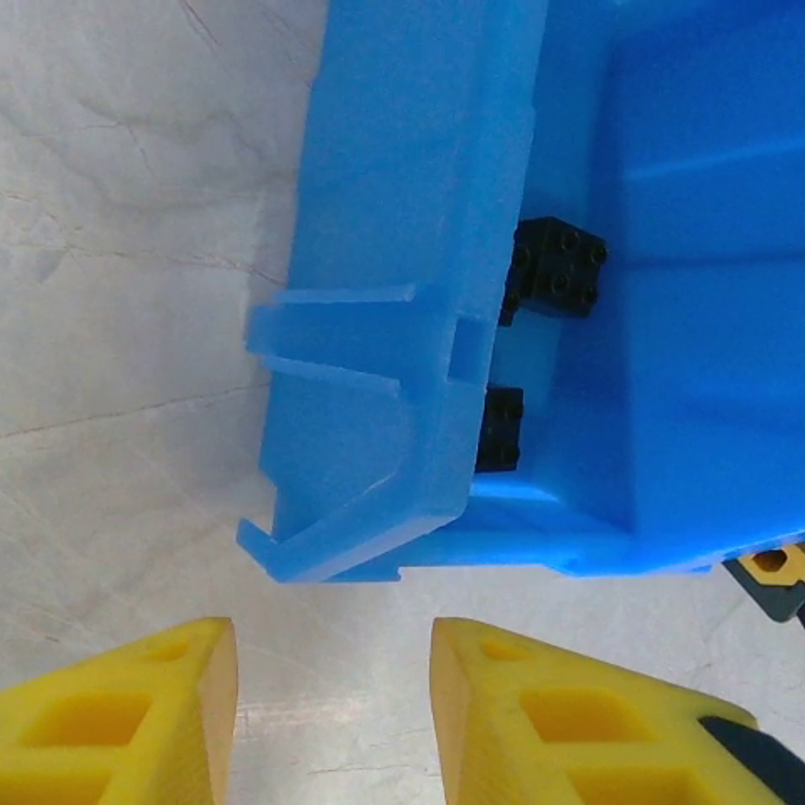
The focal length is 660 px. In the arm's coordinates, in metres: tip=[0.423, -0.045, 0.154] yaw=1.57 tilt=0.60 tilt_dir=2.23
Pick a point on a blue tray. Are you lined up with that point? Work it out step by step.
Blue tray: at (696, 431)
Going straight down, the gripper lands at: (132, 481)
Error right in the image ≈ 0.172 m
Error up in the image ≈ 0.012 m
Image right, in the arm's axes = (cos(yaw), sin(yaw)) = (cos(1.57), sin(1.57)) = (0.001, 1.000)
Image up, in the arm's axes = (-sin(yaw), cos(yaw)) = (-1.000, 0.001)
Move = error right × image right + error up × image up = 0.172 × (0.001, 1.000) + 0.012 × (-1.000, 0.001) = (-0.012, 0.172) m
Goal = tip + move = (0.423, -0.045) + (-0.012, 0.172) = (0.411, 0.127) m
Distance to move = √((-0.012)² + 0.172²) = 0.172 m
Lined up (within 0.02 m)? 0.172 ≥ 0.02, so no
